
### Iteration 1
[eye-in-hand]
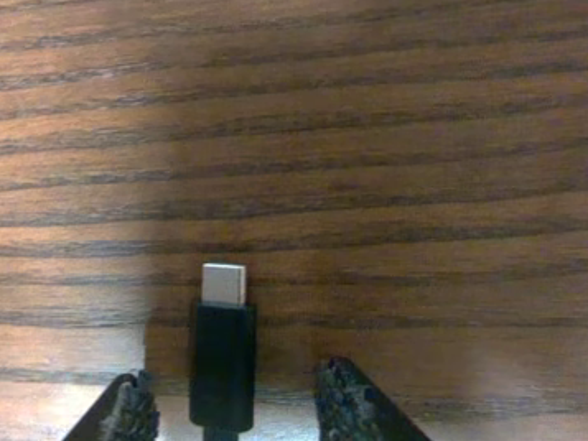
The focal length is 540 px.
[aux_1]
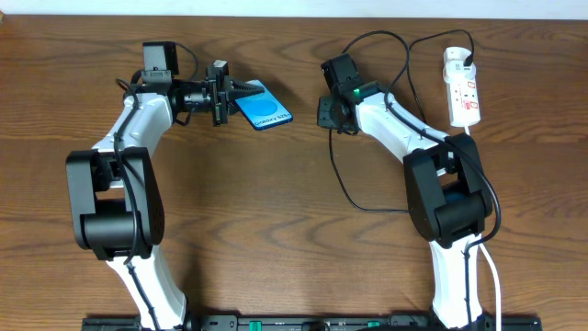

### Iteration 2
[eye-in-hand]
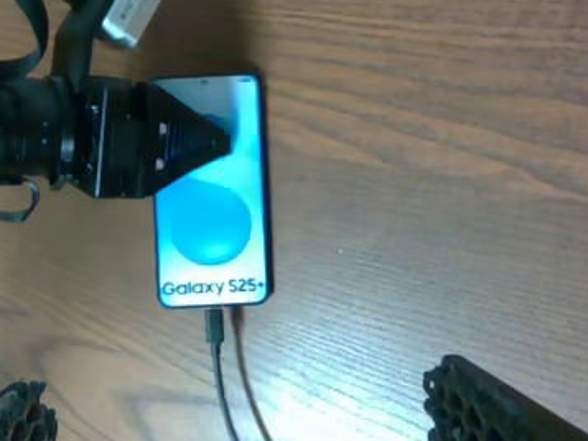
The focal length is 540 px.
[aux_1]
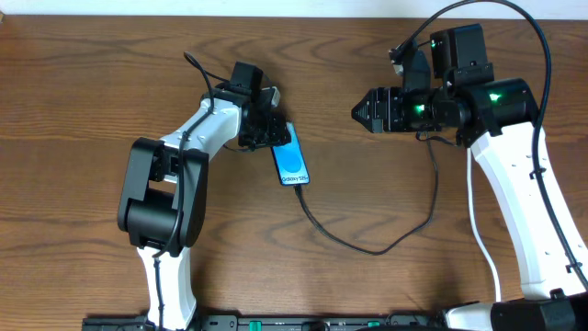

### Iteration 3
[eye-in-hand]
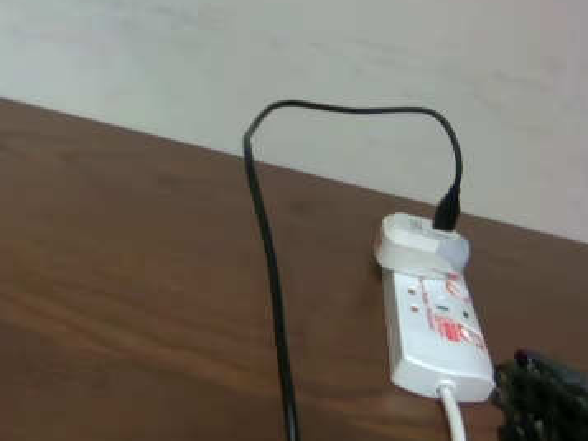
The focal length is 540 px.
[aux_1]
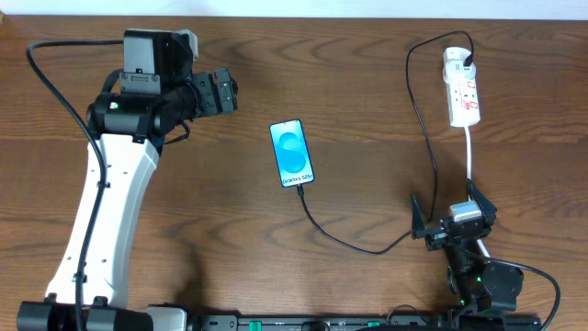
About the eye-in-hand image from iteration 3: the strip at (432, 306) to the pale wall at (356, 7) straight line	31 centimeters
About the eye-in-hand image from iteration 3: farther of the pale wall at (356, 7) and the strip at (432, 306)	the pale wall
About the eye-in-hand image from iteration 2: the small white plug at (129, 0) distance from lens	29 centimeters
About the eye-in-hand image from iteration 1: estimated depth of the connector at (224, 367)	9 centimeters
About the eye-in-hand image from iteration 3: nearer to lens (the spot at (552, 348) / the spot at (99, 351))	the spot at (99, 351)
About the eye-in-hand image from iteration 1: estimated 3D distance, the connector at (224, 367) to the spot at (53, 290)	4 centimeters
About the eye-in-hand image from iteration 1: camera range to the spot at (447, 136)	10 centimeters
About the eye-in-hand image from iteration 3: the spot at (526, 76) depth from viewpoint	57 centimeters
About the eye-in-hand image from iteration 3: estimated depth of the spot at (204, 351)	34 centimeters
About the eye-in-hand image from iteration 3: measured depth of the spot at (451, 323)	40 centimeters
